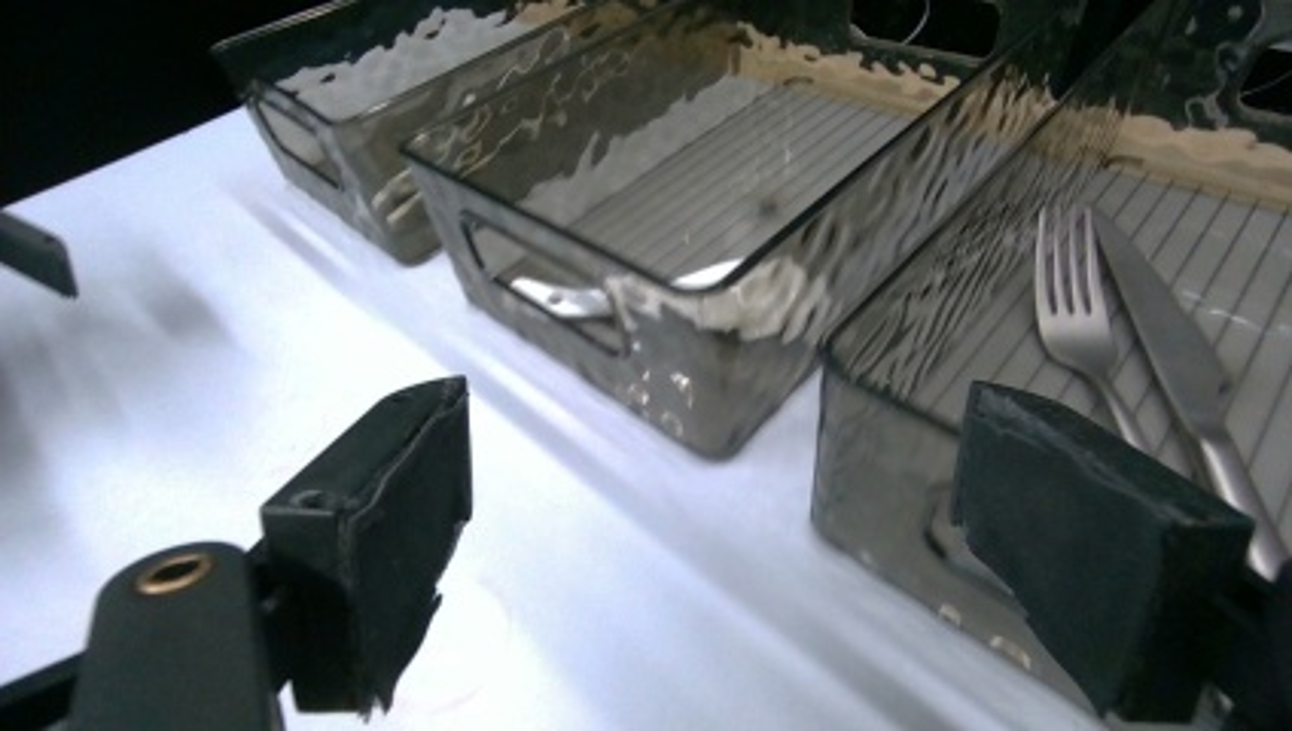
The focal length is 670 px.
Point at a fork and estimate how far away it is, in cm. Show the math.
Location: (1074, 327)
Edge pixels: (1046, 344), (1111, 327)
Size in pixels = √((1111 - 1046)² + (344 - 327)²) = 67 px
Actual size ≈ 2.4 cm
Depth = focal length · actual size / size in pixels = 670 · 2.4 / 67 = 24.0 cm
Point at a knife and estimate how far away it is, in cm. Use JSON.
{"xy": [1189, 376], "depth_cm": 21.8}
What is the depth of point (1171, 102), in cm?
28.1
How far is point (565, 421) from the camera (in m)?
0.24
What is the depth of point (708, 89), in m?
0.36
